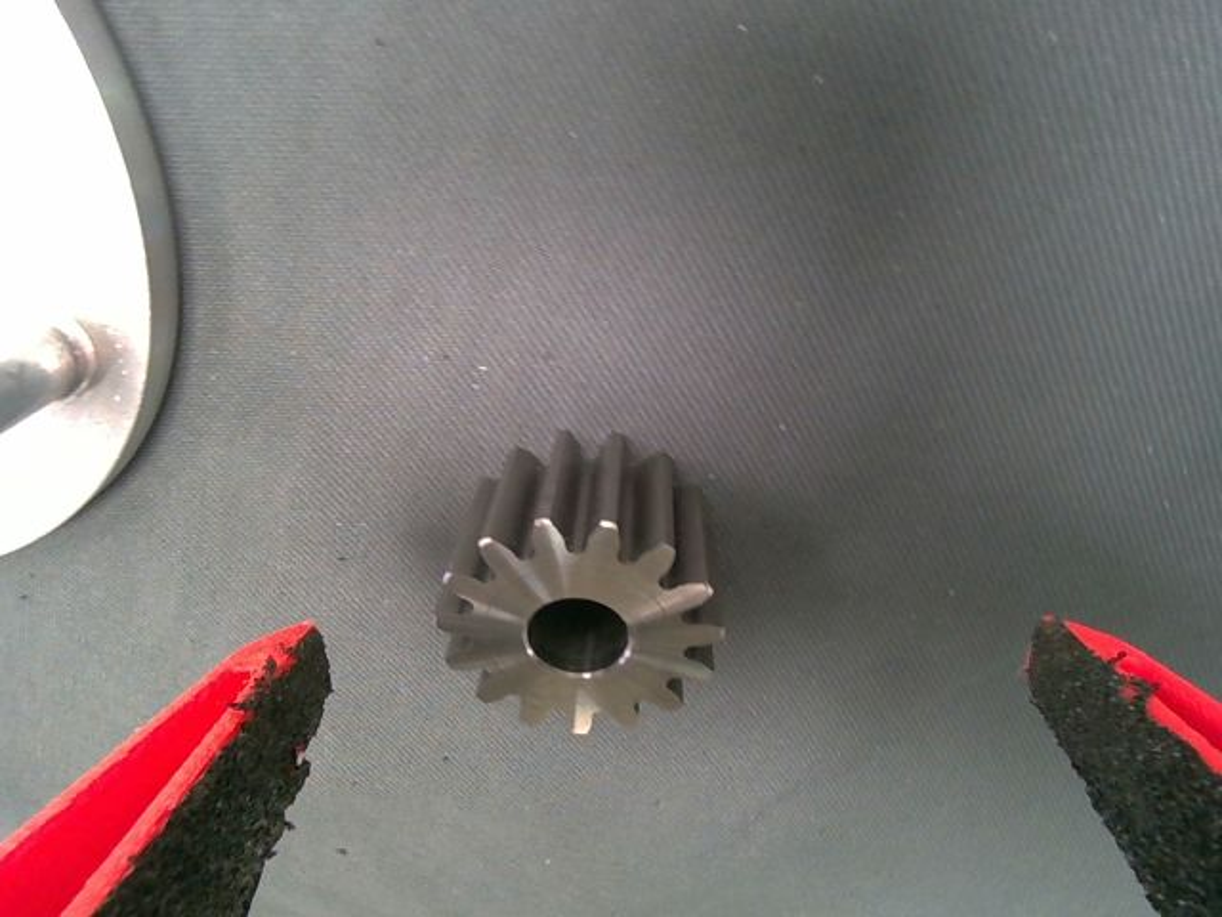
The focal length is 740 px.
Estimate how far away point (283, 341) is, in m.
0.11
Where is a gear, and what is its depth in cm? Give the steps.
Pixel: (579, 631)
Opposite edges: (440, 605), (706, 560)
Apparent size = √((706 − 440)² + (605 − 560)²) = 270 px
Physical size ≈ 3.9 cm
Depth = focal length × physical size ÷ apparent size = 740 × 3.9 ÷ 270 = 10.7 cm
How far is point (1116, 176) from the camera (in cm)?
9.5
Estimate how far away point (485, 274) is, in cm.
10.5
